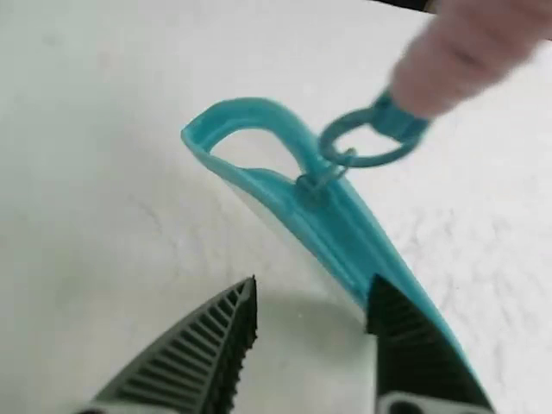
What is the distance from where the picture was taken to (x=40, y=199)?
247 millimetres

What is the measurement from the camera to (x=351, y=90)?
33.0 centimetres

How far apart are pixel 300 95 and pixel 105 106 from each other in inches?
5.90

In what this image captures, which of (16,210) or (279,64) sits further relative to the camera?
(279,64)

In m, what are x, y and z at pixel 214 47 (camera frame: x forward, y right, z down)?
(0.323, -0.043, -0.127)

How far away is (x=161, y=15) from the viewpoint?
12.68 inches

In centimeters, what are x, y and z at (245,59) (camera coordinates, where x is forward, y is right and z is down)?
(32.4, -1.8, -11.7)

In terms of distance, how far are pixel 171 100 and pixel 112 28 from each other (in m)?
0.078

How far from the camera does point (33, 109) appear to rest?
0.915 ft

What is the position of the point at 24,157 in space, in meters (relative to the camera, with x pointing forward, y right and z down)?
(0.260, -0.160, -0.030)

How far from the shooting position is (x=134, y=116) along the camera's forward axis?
0.288 m

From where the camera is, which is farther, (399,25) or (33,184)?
(399,25)

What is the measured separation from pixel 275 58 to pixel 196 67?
0.067 meters

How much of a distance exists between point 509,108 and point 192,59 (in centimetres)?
25.7

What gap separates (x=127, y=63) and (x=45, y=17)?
0.072m

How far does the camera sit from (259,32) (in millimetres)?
334

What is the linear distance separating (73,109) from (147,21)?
9.6cm

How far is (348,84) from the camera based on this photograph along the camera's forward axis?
33.2cm

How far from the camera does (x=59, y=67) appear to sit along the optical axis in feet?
0.967

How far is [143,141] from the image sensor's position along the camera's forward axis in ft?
0.913
